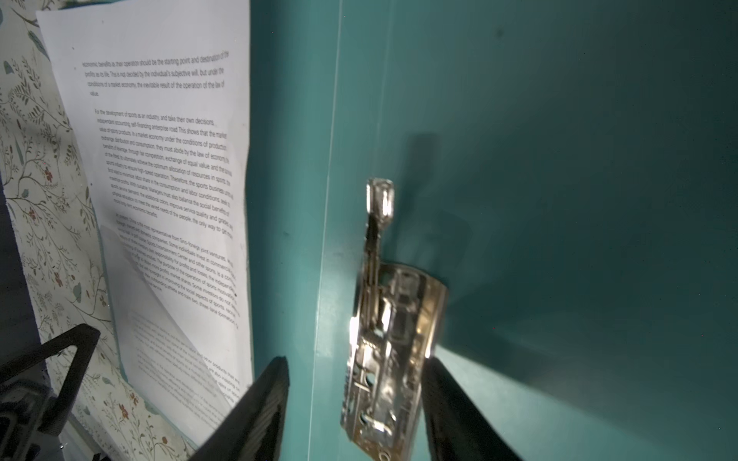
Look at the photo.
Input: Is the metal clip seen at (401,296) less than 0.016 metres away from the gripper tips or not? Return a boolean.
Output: false
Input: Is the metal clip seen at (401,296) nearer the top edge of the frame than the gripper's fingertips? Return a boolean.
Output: true
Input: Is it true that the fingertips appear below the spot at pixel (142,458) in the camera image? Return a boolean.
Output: false
